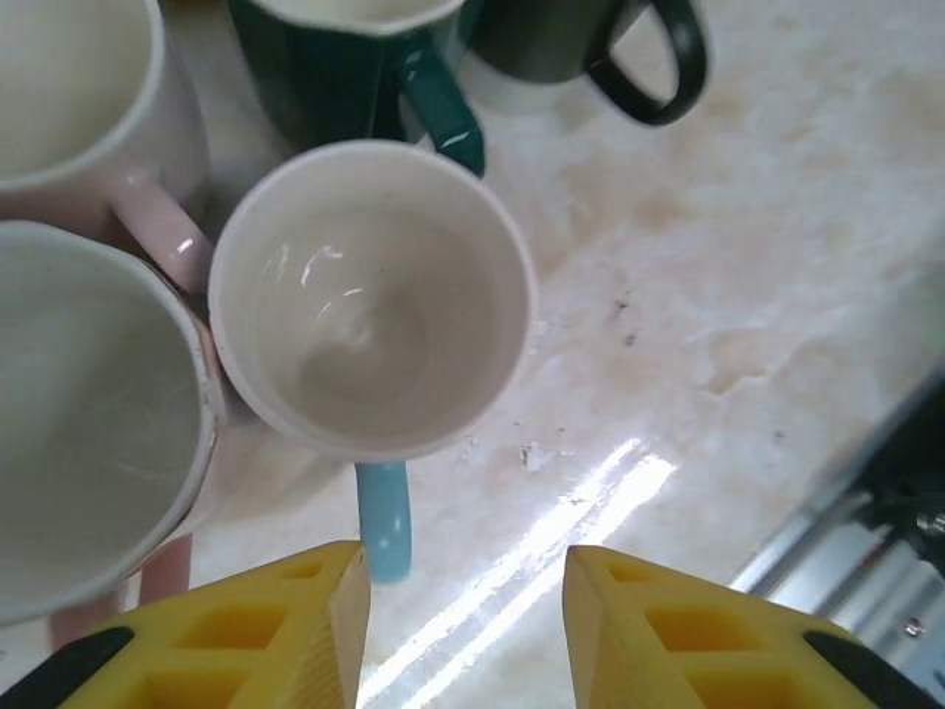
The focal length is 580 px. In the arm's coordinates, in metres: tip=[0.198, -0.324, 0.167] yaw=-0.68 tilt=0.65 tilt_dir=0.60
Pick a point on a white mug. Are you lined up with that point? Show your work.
White mug: at (372, 291)
Where the gripper would land if lowered straight down: (416, 525)
Offset right in the image: about -0.010 m
Offset up in the image: about 0.084 m
Image right, in the arm's axes = (cos(yaw), sin(yaw)) = (cos(-0.68), sin(-0.68)) = (0.778, -0.629)
Image up, in the arm's axes = (-sin(yaw), cos(yaw)) = (0.629, 0.778)
Move = offset right * image right + offset up * image up = -0.010 * (0.778, -0.629) + 0.084 * (0.629, 0.778) = (0.045, 0.072) m
New position = tip + move = (0.198, -0.324) + (0.045, 0.072) = (0.243, -0.252) m
Distance to move = sqrt(0.045^2 + 0.072^2) = 0.085 m
Lined up (within 0.02 m)? 0.085 >= 0.02, so no
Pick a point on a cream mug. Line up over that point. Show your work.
Cream mug: at (104, 144)
Where the gripper would land if lowered straight down: (416, 525)
Offset right in the image: about -0.081 m
Offset up in the image: about 0.092 m
Image right, in the arm's axes = (cos(yaw), sin(yaw)) = (cos(-0.68), sin(-0.68)) = (0.778, -0.629)
Image up, in the arm's axes = (-sin(yaw), cos(yaw)) = (0.629, 0.778)
Move = offset right * image right + offset up * image up = -0.081 * (0.778, -0.629) + 0.092 * (0.629, 0.778) = (-0.005, 0.123) m
New position = tip + move = (0.198, -0.324) + (-0.005, 0.123) = (0.193, -0.201) m
Distance to move = sqrt((-0.005)^2 + 0.123^2) = 0.123 m
Lined up already (within 0.02 m)? 0.123 >= 0.02, so no
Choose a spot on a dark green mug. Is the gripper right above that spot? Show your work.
Dark green mug: at (346, 70)
Where the gripper would land if lowered straight down: (416, 525)
Offset right in the image: about -0.025 m
Offset up in the image: about 0.123 m
Image right, in the arm's axes = (cos(yaw), sin(yaw)) = (cos(-0.68), sin(-0.68)) = (0.778, -0.629)
Image up, in the arm's axes = (-sin(yaw), cos(yaw)) = (0.629, 0.778)
Move = offset right * image right + offset up * image up = -0.025 * (0.778, -0.629) + 0.123 * (0.629, 0.778) = (0.058, 0.111) m
New position = tip + move = (0.198, -0.324) + (0.058, 0.111) = (0.256, -0.213) m
Distance to move = sqrt(0.058^2 + 0.111^2) = 0.125 m
Lined up (within 0.02 m)? 0.125 >= 0.02, so no
